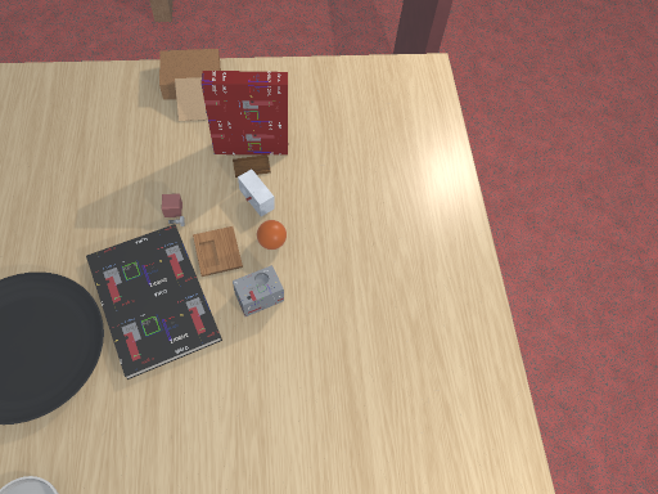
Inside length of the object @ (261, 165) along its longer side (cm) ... 7.0
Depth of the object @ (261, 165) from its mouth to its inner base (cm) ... 0.8
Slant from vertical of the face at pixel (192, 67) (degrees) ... 90
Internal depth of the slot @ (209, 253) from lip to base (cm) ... 0.7
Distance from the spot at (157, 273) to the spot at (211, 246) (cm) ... 11.3
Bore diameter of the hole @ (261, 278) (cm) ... 2.5
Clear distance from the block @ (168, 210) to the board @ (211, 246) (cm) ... 5.0
